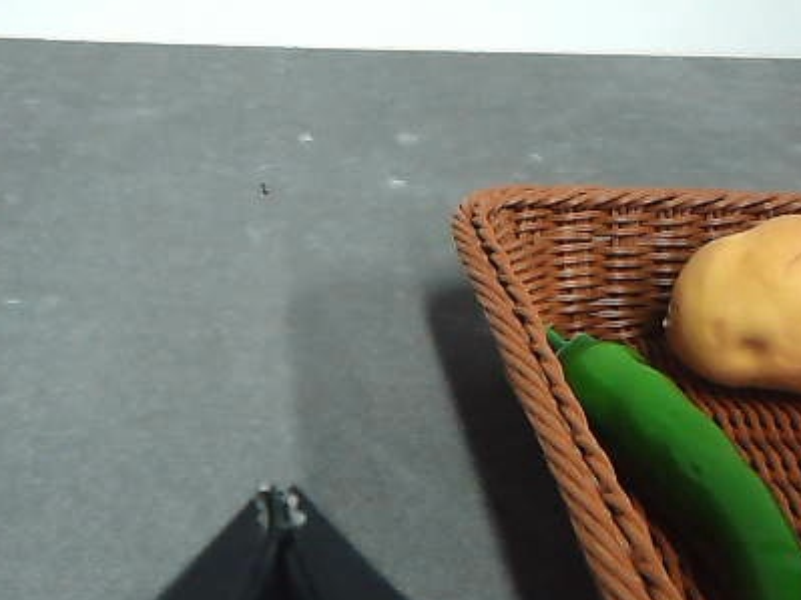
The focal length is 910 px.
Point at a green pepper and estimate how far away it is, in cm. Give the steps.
Location: (697, 494)
Opposite edges: (663, 529), (758, 477)
Apparent size = √((758 - 663)² + (529 - 477)²) = 108 px
Real size ≈ 3.2 cm
Distance = focal length × real size / apparent size = 910 × 3.2 / 108 = 27.0 cm
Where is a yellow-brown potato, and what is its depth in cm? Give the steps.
Location: (791, 304)
Opposite edges: (784, 215), (784, 390)
Apparent size = 390 - 215 = 175 px
Real size ≈ 6.4 cm
Distance = focal length × real size / apparent size = 910 × 6.4 / 175 = 33.3 cm
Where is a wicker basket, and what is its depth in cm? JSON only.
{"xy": [526, 304], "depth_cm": 29.1}
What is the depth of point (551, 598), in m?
0.27
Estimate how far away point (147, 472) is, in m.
0.31
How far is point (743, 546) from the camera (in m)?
0.24
